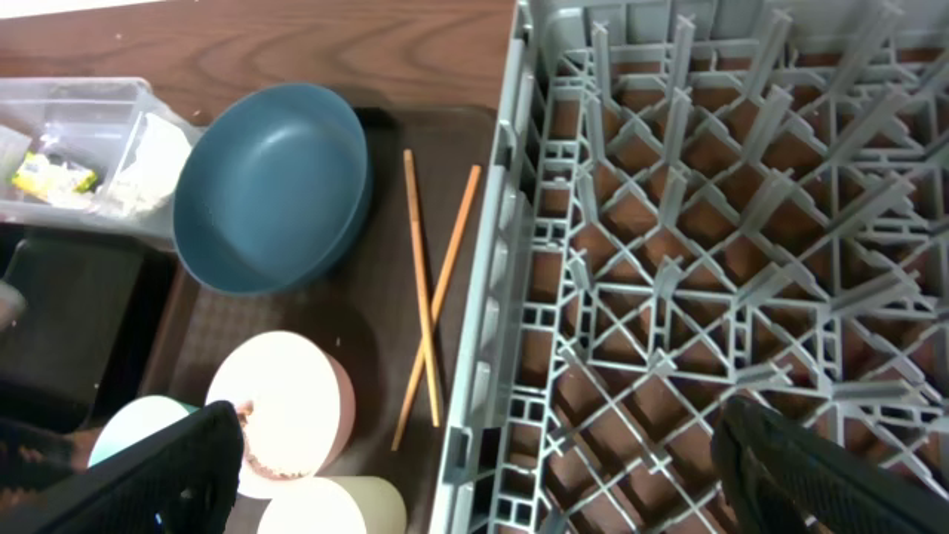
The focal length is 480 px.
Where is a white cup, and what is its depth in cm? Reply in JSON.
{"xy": [341, 505], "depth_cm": 28.6}
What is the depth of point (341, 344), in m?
0.41
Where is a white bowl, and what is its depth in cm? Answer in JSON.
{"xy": [278, 373], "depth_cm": 40.3}
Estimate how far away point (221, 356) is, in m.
0.44
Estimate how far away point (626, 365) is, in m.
0.33
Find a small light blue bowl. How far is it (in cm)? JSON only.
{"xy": [275, 184], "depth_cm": 47.4}
